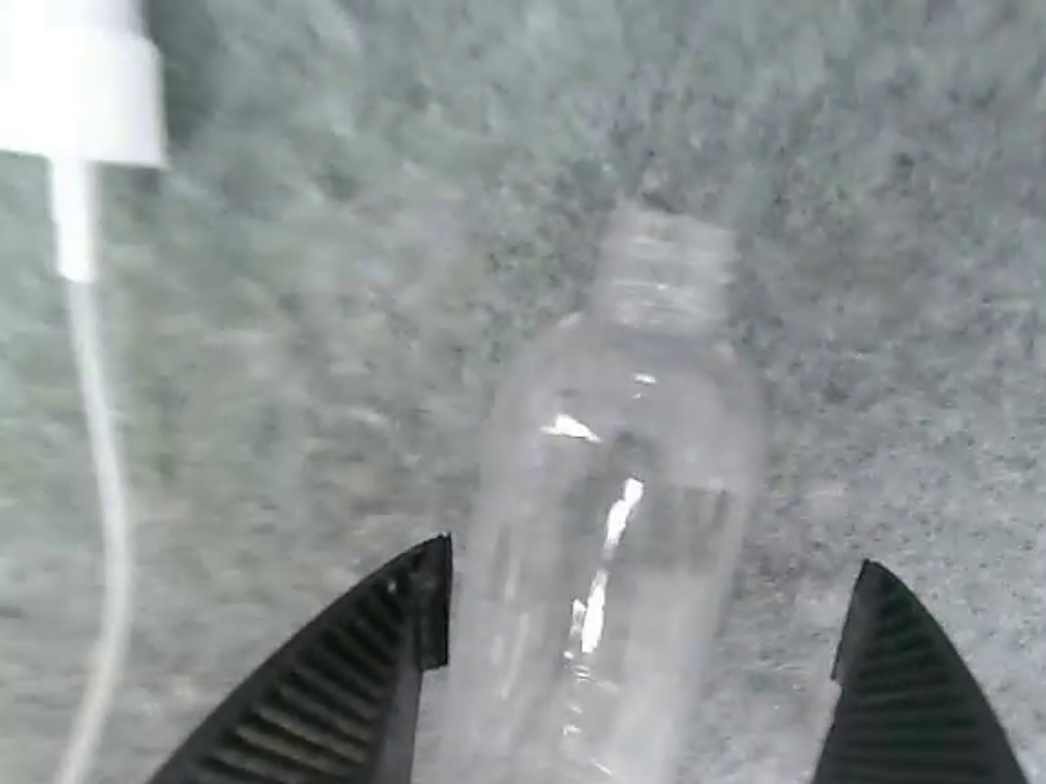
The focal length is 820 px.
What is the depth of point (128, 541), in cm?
14.8
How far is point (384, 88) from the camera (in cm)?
12.4
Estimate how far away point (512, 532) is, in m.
0.144
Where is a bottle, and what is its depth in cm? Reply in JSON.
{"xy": [624, 446], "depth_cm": 13.8}
